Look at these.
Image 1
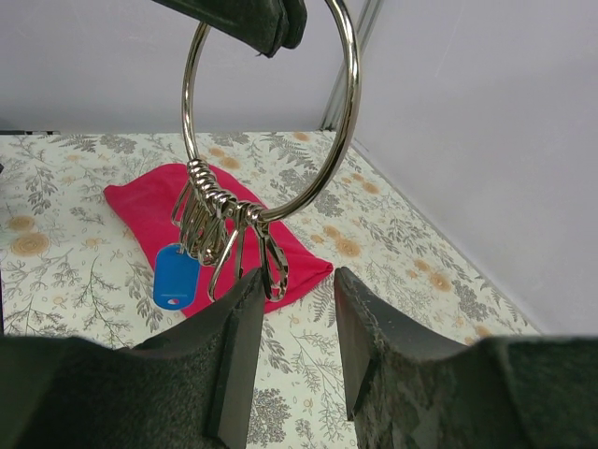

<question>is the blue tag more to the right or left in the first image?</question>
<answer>left</answer>
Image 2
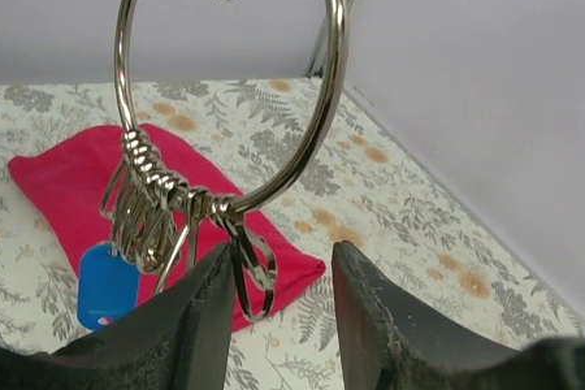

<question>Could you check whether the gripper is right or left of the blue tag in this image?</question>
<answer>right</answer>
